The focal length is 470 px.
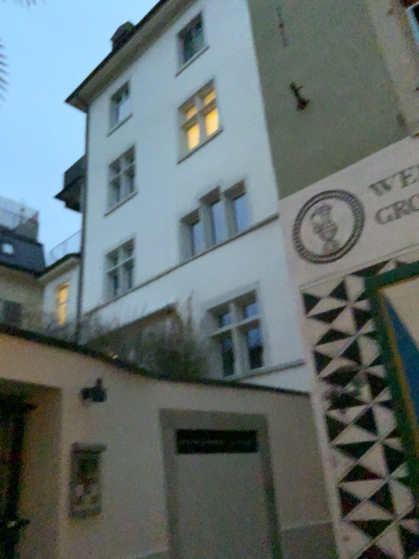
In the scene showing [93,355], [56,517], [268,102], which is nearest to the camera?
[56,517]

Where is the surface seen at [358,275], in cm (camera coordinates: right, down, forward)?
(125, 1, 393)

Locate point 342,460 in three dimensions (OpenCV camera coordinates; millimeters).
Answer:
(1040, 1451, 3637)

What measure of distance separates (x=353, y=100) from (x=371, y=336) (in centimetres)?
223

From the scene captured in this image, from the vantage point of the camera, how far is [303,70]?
4812 mm

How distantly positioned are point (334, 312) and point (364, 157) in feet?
4.64

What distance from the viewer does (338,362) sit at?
386 cm

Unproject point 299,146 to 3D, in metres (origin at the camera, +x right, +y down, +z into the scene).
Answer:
(0.91, -1.28, 4.73)

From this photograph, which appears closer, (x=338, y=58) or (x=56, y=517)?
(x=56, y=517)

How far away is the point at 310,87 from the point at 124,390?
3.66 metres

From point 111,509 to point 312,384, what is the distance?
7.06 feet

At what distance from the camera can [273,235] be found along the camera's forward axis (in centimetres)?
489

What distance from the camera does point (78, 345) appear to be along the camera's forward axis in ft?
14.8

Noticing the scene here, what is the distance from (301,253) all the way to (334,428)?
62.4 inches

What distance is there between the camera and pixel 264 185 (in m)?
4.92

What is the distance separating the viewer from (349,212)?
4145 millimetres

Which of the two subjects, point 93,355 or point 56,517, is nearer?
point 56,517

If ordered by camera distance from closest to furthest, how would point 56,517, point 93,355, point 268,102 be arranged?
point 56,517 → point 93,355 → point 268,102

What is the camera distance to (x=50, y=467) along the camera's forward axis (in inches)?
159

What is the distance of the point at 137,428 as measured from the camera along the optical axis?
497 centimetres

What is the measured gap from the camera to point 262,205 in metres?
4.92

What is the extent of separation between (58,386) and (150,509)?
1.75 meters
